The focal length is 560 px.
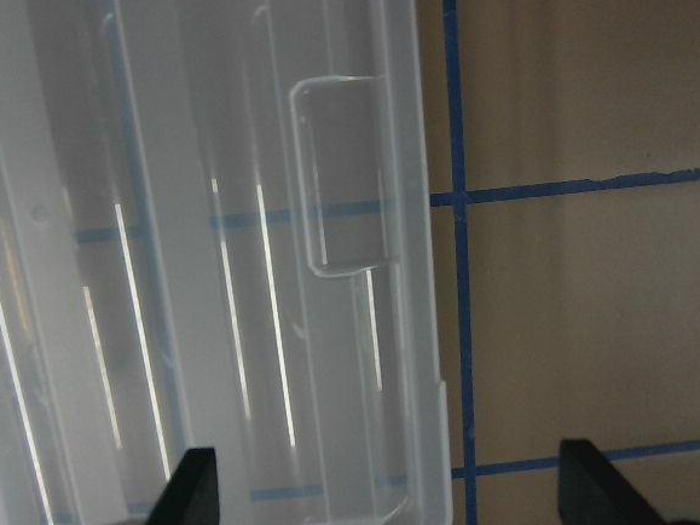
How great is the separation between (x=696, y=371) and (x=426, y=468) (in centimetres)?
33.7

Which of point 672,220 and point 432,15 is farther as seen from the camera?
point 672,220

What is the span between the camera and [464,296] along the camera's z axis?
462 millimetres

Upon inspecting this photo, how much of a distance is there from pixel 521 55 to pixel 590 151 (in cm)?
9.3

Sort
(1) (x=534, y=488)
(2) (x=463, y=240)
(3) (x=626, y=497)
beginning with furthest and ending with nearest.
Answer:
1. (1) (x=534, y=488)
2. (2) (x=463, y=240)
3. (3) (x=626, y=497)

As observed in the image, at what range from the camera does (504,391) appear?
0.483 metres

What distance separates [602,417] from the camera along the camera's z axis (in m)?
0.494

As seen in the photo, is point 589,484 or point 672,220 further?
point 672,220

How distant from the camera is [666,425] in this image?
0.499 metres

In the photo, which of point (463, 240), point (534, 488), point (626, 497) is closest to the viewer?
point (626, 497)

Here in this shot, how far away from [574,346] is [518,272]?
0.274 feet

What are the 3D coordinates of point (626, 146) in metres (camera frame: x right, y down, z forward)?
(0.216, -0.090, 0.439)

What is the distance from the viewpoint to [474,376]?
478 mm

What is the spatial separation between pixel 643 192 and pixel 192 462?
42.7cm

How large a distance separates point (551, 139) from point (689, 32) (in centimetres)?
12.8

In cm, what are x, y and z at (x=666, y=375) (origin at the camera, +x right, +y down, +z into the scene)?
(27.3, 9.7, 48.7)

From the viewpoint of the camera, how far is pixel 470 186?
441 mm

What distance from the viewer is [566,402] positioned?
488mm

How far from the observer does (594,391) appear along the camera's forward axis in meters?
0.487

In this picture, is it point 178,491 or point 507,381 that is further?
point 507,381

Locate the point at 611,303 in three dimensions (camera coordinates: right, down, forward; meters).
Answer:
(0.216, 0.034, 0.469)

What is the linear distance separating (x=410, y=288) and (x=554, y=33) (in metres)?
0.268

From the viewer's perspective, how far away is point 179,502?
4.67 inches
